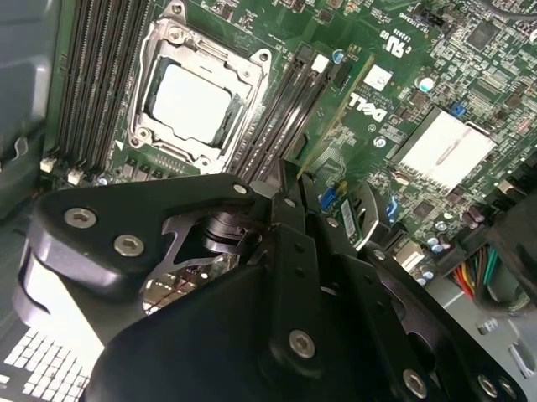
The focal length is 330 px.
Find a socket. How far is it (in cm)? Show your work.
Pixel: (198, 96)
Opposite edges: (137, 71), (252, 119)
Apparent span = sqrt((252 - 137)**2 + (119 - 71)**2) = 125 px
Real span ~ 7.7 cm
Distance from the camera = focal length * real span / apparent span = 330 * 7.7 / 125 = 20.3 cm
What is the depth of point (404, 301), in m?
0.106
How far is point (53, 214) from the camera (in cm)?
7.0
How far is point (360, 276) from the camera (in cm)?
9.5
